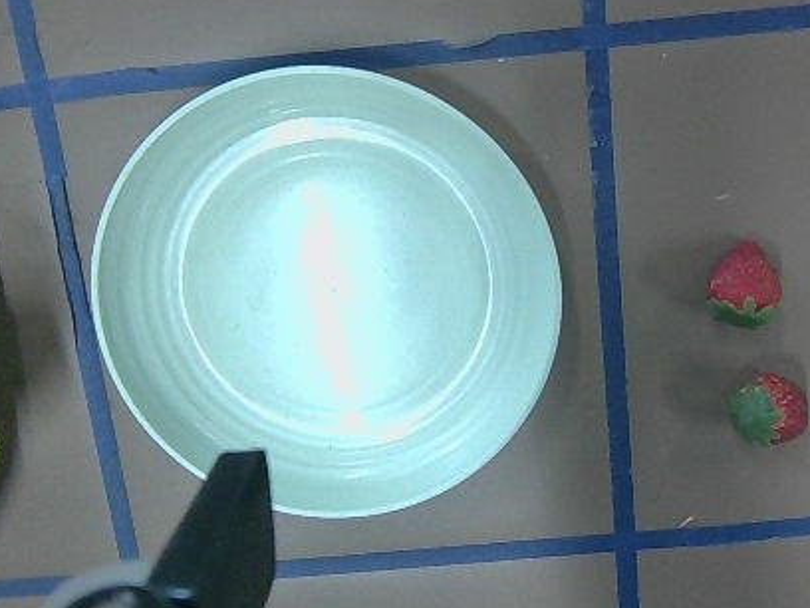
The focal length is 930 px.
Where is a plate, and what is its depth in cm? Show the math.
Pixel: (328, 265)
Opposite edges: (110, 199), (544, 381)
Span in the image = √((544 - 110)² + (381 - 199)²) = 471 px
Real span ≈ 19.7 cm
Distance = focal length × real span / span in the image = 930 × 19.7 / 471 = 38.9 cm
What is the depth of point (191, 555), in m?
0.11
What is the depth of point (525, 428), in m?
0.43
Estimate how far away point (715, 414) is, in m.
0.43
